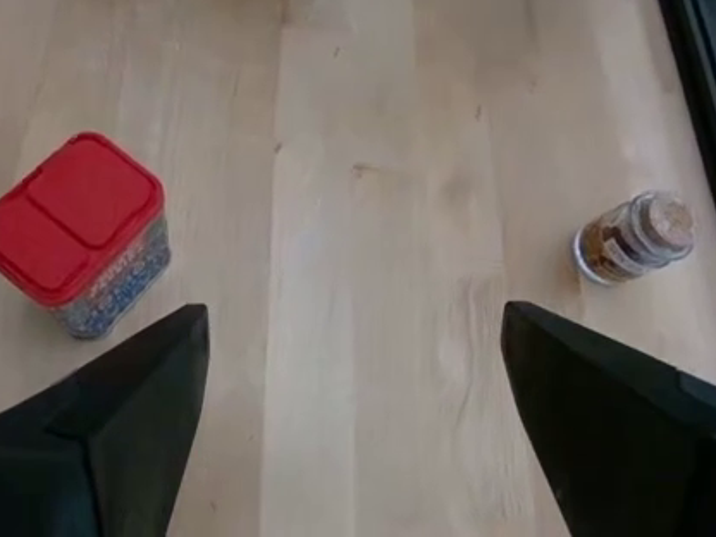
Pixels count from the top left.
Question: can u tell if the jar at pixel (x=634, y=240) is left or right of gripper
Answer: right

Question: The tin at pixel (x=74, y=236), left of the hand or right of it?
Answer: left

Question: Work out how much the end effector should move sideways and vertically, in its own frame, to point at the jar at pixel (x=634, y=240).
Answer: right by 16.9 cm, down by 5.4 cm

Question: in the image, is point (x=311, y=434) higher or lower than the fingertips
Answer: lower

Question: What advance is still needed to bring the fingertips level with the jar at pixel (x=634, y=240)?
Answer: 18.1 cm

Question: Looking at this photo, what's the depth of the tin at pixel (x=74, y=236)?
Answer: 20.9 cm

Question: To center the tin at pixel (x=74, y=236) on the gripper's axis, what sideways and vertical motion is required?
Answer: left by 9.6 cm, down by 2.0 cm

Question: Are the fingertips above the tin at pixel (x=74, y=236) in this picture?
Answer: no

